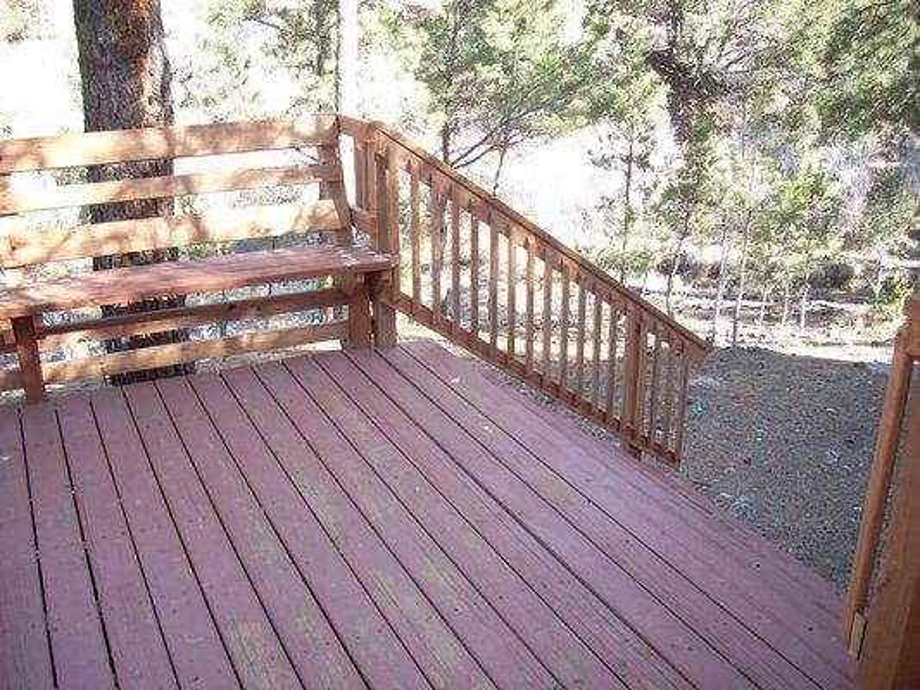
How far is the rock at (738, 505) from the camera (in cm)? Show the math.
Opposite edges: (727, 506), (752, 506)
Real size ≈ 24.3 cm
Size in the image = 752 − 727 = 25 px
Focal length ≈ 830 px
Depth = focal length × real size / size in the image = 830 × 24.3 / 25 = 806.8 cm
